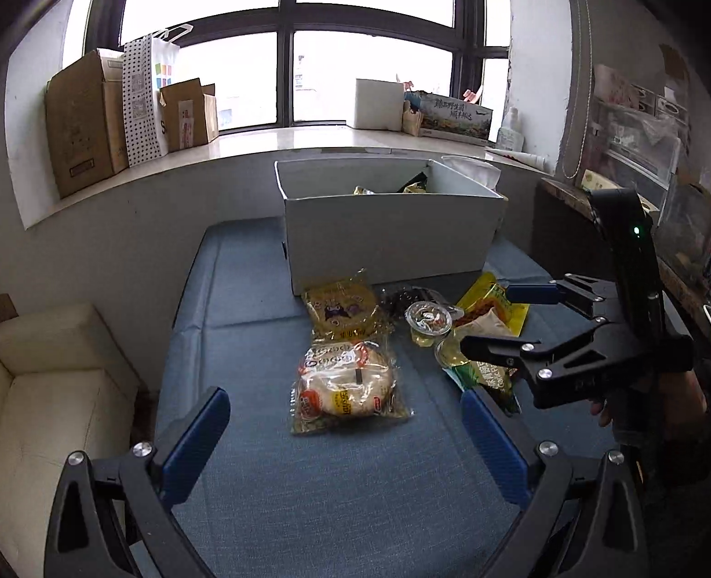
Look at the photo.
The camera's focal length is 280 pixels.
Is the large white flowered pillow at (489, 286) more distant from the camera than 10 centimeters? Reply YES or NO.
I don't see the large white flowered pillow anywhere in the frame.
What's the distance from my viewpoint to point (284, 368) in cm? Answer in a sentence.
It's roughly 25 centimeters from the lens.
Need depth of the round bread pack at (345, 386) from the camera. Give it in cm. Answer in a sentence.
That's 21 centimeters.
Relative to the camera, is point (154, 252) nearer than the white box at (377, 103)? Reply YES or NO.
YES.
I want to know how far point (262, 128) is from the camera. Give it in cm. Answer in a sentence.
It's about 85 centimeters away.
